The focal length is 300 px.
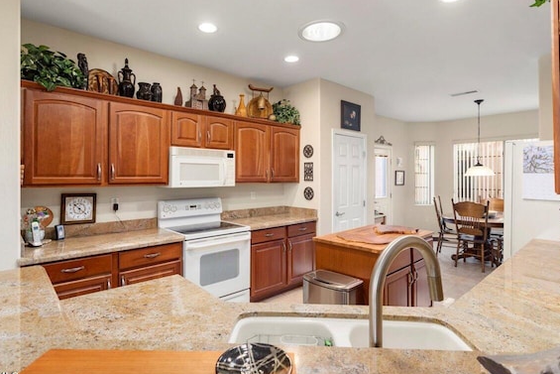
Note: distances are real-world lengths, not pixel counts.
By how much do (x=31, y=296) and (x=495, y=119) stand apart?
7.62 m

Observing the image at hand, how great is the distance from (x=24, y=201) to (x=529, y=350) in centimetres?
320

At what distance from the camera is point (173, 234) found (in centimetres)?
277

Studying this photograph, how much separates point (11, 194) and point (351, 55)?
10.5 ft

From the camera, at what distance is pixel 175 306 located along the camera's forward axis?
1.08m

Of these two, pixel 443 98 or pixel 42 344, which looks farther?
pixel 443 98

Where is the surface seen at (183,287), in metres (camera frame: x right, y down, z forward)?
(-0.42, 0.43, 1.28)

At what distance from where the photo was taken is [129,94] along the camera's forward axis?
273 cm

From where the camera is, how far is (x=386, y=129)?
6609 millimetres

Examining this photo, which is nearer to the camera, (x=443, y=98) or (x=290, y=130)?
(x=290, y=130)

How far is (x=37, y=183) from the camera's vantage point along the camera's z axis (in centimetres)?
218

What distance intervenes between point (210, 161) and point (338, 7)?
72.7 inches

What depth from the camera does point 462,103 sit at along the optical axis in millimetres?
5355

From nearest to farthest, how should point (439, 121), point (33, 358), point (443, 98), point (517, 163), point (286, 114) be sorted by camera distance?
point (33, 358)
point (517, 163)
point (286, 114)
point (443, 98)
point (439, 121)

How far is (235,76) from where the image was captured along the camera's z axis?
384cm

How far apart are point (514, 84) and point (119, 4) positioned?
491 cm

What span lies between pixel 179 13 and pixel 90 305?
224 cm

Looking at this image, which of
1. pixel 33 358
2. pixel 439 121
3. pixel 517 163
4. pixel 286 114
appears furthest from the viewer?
pixel 439 121

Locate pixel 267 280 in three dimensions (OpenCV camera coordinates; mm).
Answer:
(-152, 1052, 3402)

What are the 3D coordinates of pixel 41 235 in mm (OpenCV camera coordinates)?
(-1849, 375, 2237)

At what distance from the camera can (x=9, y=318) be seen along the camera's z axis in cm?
86

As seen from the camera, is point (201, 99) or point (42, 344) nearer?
point (42, 344)

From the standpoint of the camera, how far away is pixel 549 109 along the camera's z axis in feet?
10.8
